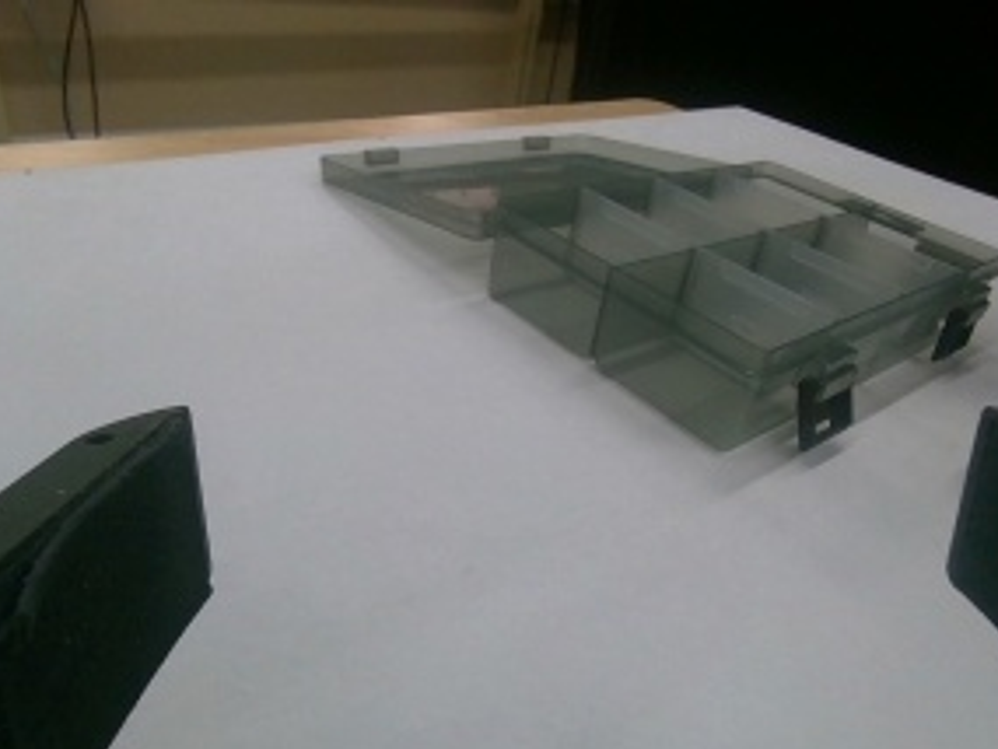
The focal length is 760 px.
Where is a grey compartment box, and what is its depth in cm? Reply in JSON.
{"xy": [740, 288], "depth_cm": 27.9}
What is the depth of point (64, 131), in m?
1.383
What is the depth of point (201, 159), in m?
0.405
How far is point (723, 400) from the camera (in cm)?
24.5
